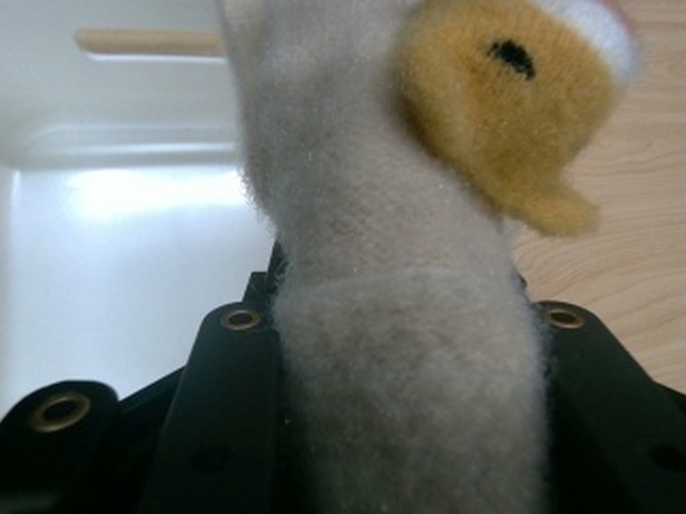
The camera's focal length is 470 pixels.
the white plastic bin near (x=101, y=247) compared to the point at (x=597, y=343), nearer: point at (x=597, y=343)
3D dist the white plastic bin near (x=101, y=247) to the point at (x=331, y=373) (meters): 0.224
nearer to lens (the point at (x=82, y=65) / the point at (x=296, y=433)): point at (x=296, y=433)
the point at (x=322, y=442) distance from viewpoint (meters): 0.067
